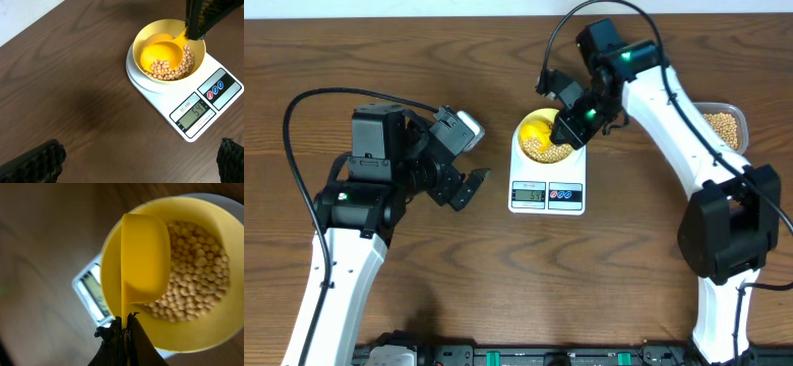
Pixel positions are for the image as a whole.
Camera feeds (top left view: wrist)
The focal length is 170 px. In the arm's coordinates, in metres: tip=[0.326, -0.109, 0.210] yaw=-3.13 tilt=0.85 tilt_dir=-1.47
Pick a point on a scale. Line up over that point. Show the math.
Scale: pixel (210, 64)
Where the gripper would land: (153, 156)
Error right in the picture ≈ 0.114 m
Error up in the picture ≈ 0.167 m
Picture right, in the arm's axes = (cos(yaw), sin(yaw)) = (cos(-3.13), sin(-3.13)) = (-1.000, -0.012)
Picture up, in the arm's axes = (-sin(yaw), cos(yaw)) = (0.012, -1.000)
Move = error right * picture right + error up * picture up = 0.114 * (-1.000, -0.012) + 0.167 * (0.012, -1.000) = (-0.112, -0.168) m
New position = tip + move = (0.326, -0.109) + (-0.112, -0.168) = (0.214, -0.277) m
Length of the move = sqrt((-0.112)^2 + (-0.168)^2) = 0.202 m
Lined up before the move (within 0.02 m)? 0.202 >= 0.02, so no
